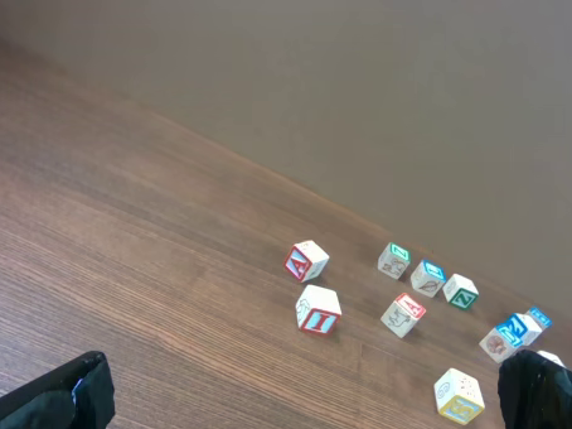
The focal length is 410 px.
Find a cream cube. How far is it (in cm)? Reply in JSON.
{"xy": [459, 398], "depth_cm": 34.6}
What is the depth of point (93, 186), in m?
0.399
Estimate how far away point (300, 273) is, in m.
0.421
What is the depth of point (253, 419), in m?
0.271
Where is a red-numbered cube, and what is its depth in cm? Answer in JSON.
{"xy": [316, 304], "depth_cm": 35.5}
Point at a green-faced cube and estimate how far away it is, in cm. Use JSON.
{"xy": [459, 289], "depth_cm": 52.5}
